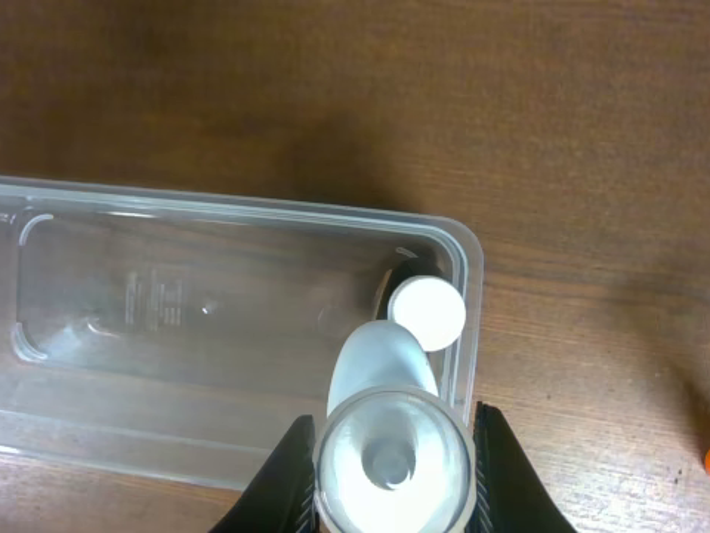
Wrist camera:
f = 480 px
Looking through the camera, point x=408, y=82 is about 30.2 cm away.
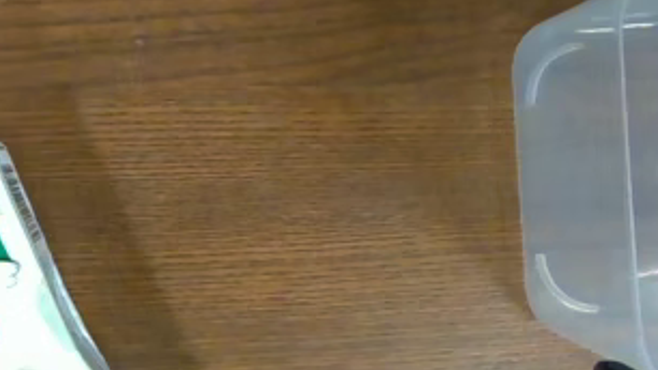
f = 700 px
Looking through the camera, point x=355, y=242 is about 24.8 cm away.
